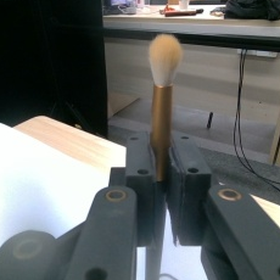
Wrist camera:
The brush @ column 163, row 101 nearer to the lens than pixel column 71, row 4?
Options: No | Yes
Answer: Yes
Can you tell how far pixel column 210, row 238 is from the camera?
Options: 0.05 m | 0.08 m
Answer: 0.08 m
How far does the camera sit from pixel column 121, row 12?
Options: 1.65 m | 0.79 m | 0.55 m | 1.14 m
Answer: 1.65 m
Compute the norm of the vector from pixel column 210, row 238 to the brush @ column 163, row 101.
Options: 0.02 m | 0.03 m | 0.04 m
Answer: 0.04 m
What depth does the camera see pixel column 82, row 105 at?
Options: 1.57 m | 0.88 m
Answer: 1.57 m
